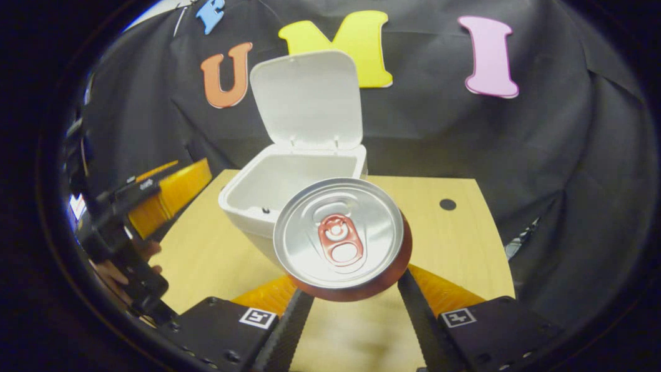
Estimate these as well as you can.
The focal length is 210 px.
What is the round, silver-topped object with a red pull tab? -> A drink can
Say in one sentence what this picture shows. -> A gripper holds a drink can in front of an open white bin on a wooden table, with colorful letters on a black backdrop.
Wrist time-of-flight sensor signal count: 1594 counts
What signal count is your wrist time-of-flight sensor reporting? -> My wrist time-of-flight sensor is reporting 1594 counts.
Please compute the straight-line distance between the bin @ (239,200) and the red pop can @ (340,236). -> Approximately 0.265 m.
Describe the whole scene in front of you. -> Your gripper's orange-padded fingers are holding a drink can above a light wooden table, with a small white bin standing open behind it. Colorful cut-out letters hang on a black cloth backdrop, and another gripper with orange fingers is visible on the left.
